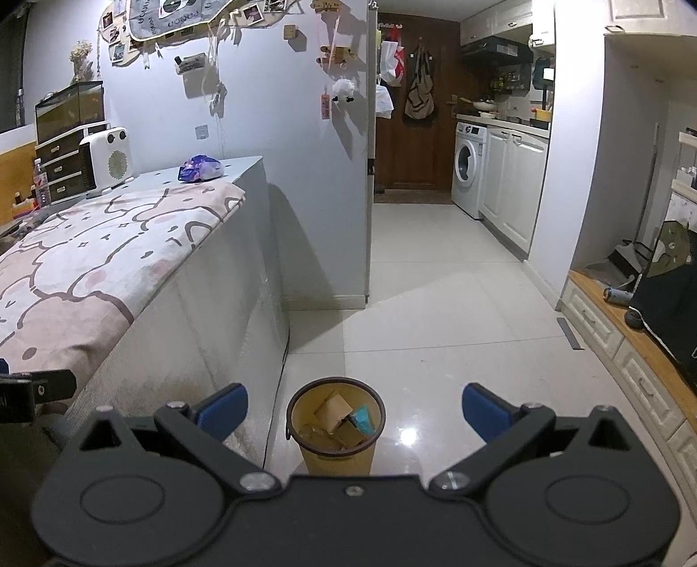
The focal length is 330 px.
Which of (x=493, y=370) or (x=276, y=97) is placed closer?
(x=276, y=97)

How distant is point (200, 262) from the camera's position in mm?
566

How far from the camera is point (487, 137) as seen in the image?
2.35m

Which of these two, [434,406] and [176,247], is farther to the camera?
[434,406]

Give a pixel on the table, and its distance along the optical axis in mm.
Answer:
(243,224), 853 mm

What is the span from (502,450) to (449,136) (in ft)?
11.92

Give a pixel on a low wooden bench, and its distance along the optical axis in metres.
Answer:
(619, 324), 1.089 metres

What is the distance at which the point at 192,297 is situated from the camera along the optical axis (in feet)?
1.74

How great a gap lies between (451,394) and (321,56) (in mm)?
1381

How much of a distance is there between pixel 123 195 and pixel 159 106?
2.077 feet

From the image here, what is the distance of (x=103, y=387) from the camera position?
10.52 inches

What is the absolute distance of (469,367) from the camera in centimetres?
127.7

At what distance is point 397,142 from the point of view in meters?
3.20

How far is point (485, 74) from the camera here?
2.81m

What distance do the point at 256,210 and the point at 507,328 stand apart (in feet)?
4.08

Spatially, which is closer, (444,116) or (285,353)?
(285,353)

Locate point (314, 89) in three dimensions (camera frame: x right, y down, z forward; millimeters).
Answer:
(-137, -754, 1132)

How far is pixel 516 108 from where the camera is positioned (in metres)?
2.56

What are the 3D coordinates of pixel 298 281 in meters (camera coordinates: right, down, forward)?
(-0.237, -0.009, 1.557)
